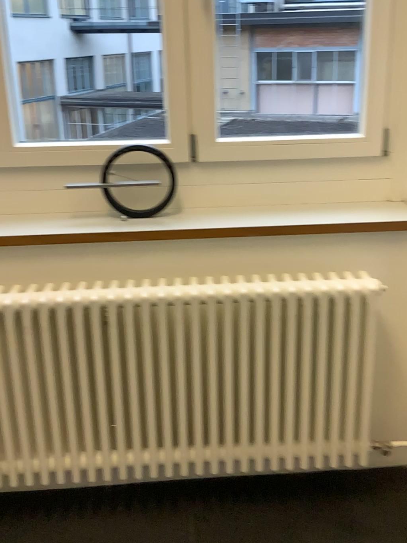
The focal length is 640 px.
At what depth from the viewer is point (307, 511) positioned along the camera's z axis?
2.01m

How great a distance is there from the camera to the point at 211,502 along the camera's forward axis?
2.07 m

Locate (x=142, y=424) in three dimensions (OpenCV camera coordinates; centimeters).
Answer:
(-18, 45, 194)

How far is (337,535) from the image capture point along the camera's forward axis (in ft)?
6.26

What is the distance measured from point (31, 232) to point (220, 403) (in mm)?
745

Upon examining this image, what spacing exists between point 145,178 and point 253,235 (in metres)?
0.38

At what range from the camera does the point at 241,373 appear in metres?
1.87

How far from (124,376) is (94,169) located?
25.5 inches

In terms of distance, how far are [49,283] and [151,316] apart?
1.01 ft

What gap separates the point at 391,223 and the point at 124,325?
813 millimetres

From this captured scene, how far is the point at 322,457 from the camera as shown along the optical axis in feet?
6.42

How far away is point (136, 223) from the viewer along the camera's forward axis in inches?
75.3

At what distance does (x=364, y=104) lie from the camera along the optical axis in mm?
2002

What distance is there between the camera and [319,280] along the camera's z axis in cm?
189

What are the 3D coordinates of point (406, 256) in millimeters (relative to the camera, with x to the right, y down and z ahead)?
(602, -43, 1873)

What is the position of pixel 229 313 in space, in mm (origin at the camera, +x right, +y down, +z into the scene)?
(73, 118, 1807)

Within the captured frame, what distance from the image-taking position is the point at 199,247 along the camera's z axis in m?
1.92

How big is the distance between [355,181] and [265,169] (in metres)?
0.30
